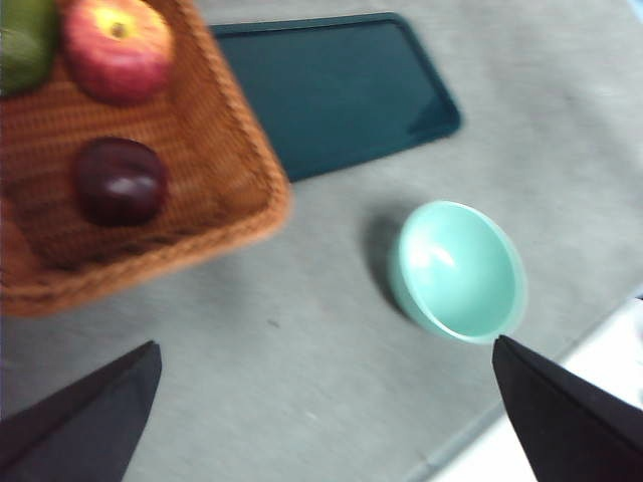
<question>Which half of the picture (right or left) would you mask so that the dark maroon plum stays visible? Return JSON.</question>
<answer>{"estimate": "right"}</answer>
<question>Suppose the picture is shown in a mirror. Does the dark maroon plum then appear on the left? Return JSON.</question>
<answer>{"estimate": "no"}</answer>
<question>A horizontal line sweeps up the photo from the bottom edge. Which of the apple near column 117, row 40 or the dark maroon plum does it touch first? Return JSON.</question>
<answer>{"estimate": "the dark maroon plum"}</answer>
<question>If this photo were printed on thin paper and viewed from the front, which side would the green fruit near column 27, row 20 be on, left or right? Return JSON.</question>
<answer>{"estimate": "left"}</answer>
